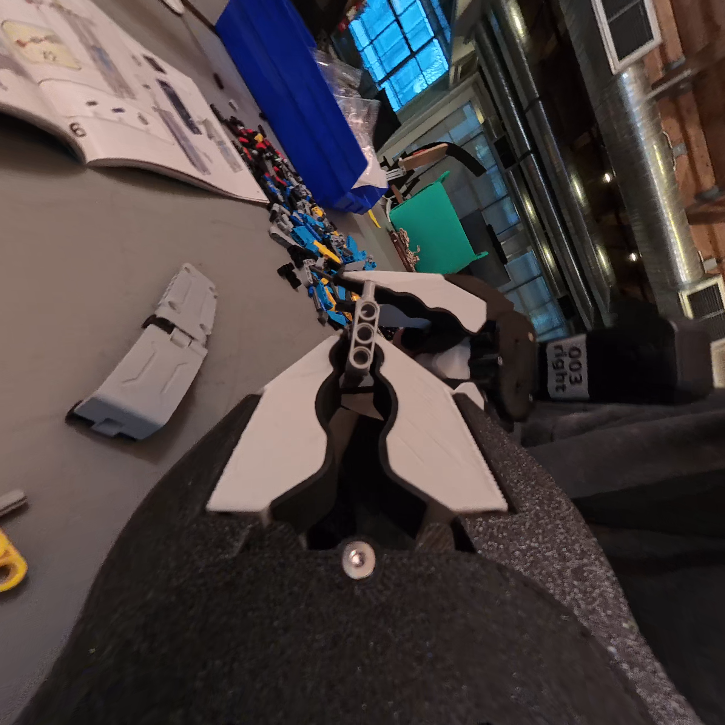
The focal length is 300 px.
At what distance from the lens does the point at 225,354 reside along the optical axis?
0.614 feet

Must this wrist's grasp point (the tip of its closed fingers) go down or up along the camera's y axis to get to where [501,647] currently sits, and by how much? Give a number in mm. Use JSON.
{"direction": "down", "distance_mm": 54}

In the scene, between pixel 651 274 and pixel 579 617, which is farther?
pixel 651 274

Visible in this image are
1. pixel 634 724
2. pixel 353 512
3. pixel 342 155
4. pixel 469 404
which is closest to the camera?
pixel 634 724

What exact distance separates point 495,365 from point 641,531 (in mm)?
178

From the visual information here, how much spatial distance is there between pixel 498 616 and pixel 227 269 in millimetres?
241

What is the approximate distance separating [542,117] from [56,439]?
5975mm

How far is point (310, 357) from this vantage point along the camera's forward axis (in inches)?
4.39

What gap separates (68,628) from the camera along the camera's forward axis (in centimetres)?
8.9

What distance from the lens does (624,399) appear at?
0.533ft

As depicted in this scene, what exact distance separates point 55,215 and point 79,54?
112mm

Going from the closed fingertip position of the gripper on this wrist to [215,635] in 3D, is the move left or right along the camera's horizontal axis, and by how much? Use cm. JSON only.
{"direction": "left", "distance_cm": 2.1}

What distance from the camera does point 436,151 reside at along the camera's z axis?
1463mm

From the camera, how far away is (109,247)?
15.1 centimetres

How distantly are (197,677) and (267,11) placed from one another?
2.051ft

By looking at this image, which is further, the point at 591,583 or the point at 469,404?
the point at 469,404

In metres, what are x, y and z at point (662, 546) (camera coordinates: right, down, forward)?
(0.209, 0.128, 0.212)

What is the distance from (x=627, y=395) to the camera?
161 mm

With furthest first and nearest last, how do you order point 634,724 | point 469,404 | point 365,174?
point 365,174 → point 469,404 → point 634,724

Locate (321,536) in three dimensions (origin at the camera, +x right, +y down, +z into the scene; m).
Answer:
(-0.024, 0.102, 0.179)

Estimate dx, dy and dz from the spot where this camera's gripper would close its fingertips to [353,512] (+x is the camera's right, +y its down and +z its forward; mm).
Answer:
(-6, 114, 50)

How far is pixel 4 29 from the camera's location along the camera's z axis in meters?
0.146

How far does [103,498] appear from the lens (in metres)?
0.109

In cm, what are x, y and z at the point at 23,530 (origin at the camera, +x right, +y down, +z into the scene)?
(-10.0, 5.0, 9.0)

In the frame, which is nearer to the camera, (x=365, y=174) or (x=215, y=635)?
(x=215, y=635)

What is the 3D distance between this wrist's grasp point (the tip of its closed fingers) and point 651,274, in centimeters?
439.4

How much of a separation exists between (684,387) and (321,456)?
0.171 metres
